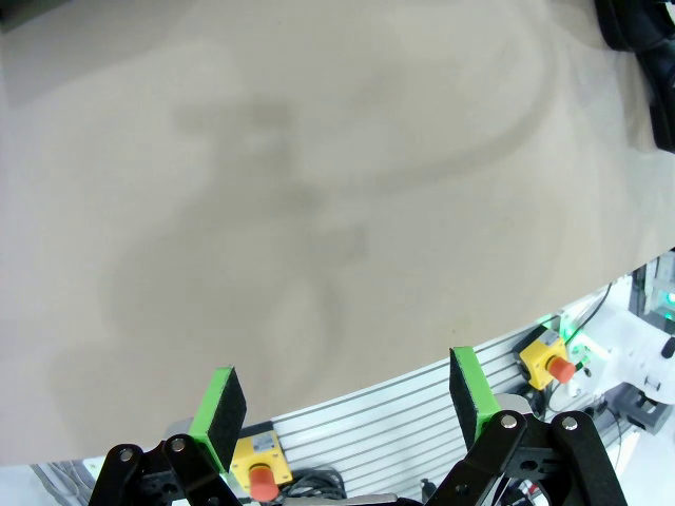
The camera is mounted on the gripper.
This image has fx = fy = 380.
<question>The spot at pixel (589, 358) to the spot at pixel (608, 58), how far in inches? Tell me briefly.</question>
<answer>Looks like 20.6 in.</answer>
<question>What's the distance to the spot at pixel (589, 358) from the camera position in inches? Tell me briefly.</question>
<answer>I'd say 23.5 in.</answer>
<question>distance camera the spot at pixel (332, 415)
I need it in inches. Tell me briefly.</question>
<answer>About 20.8 in from the camera.</answer>
<question>what depth is the spot at pixel (154, 463) at
I need it in inches. Tell me briefly.</question>
<answer>About 3.7 in from the camera.</answer>
<question>Give me the range from the camera to the spot at pixel (236, 454). I need it in inches. Tell me briefly.</question>
<answer>The camera is 17.6 in from the spot at pixel (236, 454).</answer>
<question>What is the depth value of the spot at pixel (78, 275) in inches? Tell me briefly.</question>
<answer>Close to 10.0 in.</answer>
